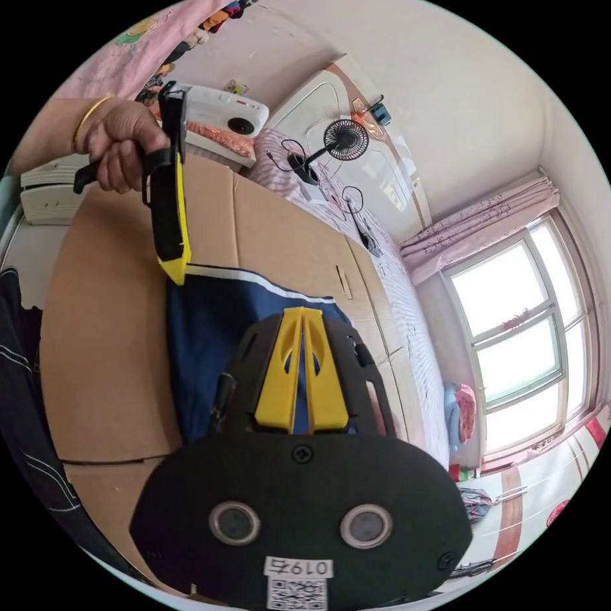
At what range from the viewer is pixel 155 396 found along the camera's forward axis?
229mm

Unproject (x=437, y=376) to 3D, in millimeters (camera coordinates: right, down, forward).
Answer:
(2477, 1295, 2811)

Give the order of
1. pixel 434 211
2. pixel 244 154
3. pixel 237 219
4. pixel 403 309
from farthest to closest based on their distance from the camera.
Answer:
pixel 434 211 > pixel 403 309 > pixel 244 154 > pixel 237 219

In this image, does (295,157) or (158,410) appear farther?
(295,157)

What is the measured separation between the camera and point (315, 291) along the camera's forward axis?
70.0 centimetres

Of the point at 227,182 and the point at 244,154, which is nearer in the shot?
the point at 227,182

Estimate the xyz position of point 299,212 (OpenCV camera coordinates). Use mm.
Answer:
(-28, -485, 903)

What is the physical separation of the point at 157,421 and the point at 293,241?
710 mm

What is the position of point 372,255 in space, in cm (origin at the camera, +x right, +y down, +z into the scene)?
(69.5, -52.6, 182.8)

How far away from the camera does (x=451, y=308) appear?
3417 mm

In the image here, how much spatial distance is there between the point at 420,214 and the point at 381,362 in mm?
3716

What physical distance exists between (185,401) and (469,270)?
5248 mm

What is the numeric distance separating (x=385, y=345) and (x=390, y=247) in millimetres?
2465

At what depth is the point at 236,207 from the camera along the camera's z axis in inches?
21.73

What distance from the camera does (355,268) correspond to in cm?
114.6

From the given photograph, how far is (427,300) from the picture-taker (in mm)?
3740

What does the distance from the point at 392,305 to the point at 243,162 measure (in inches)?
68.52

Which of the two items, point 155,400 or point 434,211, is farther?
point 434,211

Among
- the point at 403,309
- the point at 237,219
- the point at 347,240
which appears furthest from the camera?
the point at 403,309

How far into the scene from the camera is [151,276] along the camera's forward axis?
0.294 m

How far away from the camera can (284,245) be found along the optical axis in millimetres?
670

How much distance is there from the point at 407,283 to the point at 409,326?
4.432 ft

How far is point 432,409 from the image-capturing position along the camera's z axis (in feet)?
5.978
